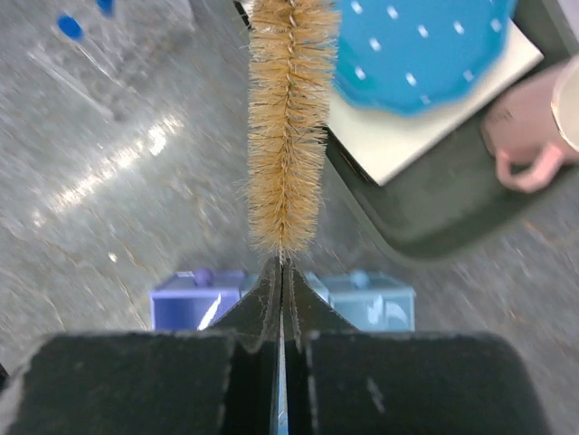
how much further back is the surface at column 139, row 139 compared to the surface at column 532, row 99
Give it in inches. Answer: 2.2 inches more distance.
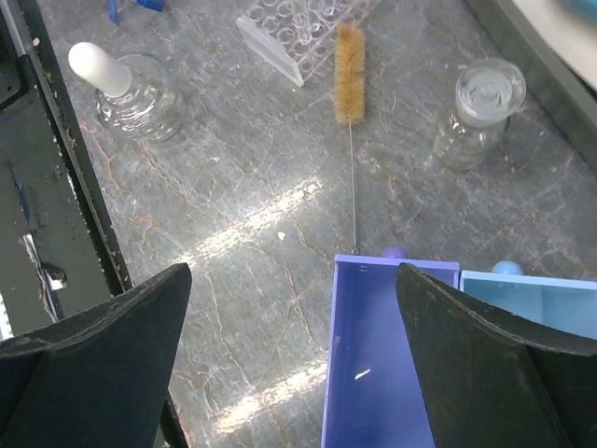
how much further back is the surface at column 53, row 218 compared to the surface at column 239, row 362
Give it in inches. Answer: 2.5 inches more distance.
